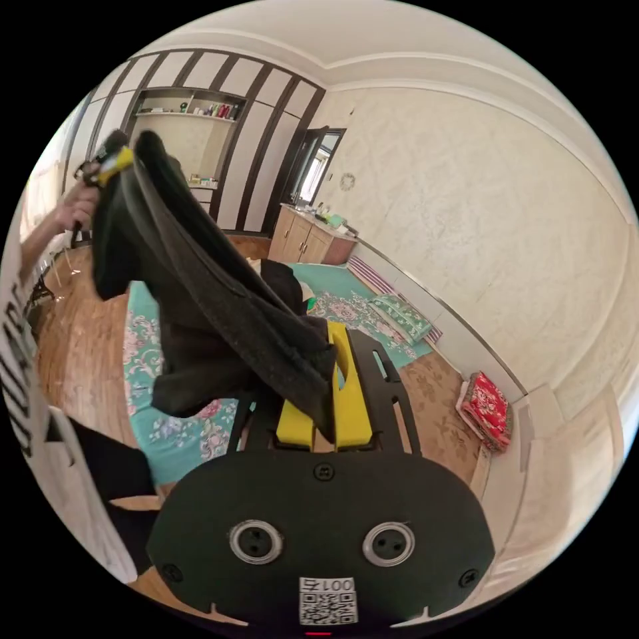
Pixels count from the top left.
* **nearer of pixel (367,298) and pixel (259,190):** pixel (367,298)
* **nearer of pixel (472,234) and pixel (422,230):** pixel (472,234)
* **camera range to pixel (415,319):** 49.8 inches
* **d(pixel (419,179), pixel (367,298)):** 42.2 inches
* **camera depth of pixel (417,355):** 46.5 inches
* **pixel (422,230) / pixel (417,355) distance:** 36.8 inches
